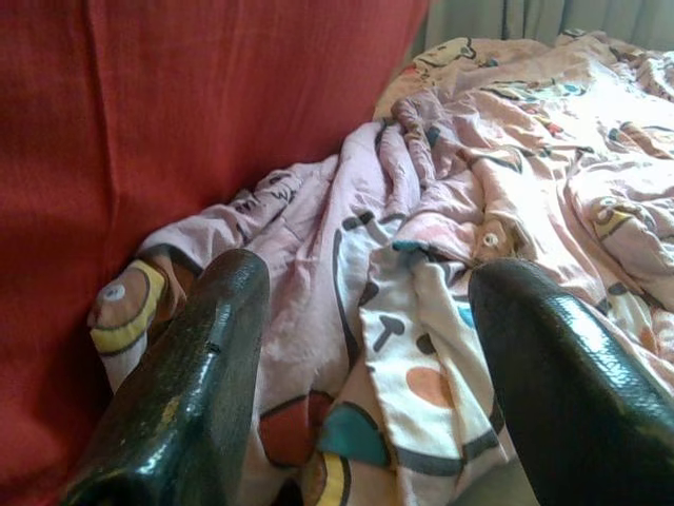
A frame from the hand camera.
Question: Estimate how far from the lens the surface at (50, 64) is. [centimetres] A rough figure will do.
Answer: About 16 cm

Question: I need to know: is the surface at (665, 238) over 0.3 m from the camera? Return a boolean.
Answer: True

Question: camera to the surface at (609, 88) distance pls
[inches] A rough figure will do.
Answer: About 36 in

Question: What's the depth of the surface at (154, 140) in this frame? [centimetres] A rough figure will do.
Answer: About 25 cm

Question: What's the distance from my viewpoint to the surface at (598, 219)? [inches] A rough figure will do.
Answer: About 16 in

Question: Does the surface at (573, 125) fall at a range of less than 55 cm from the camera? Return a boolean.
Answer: False

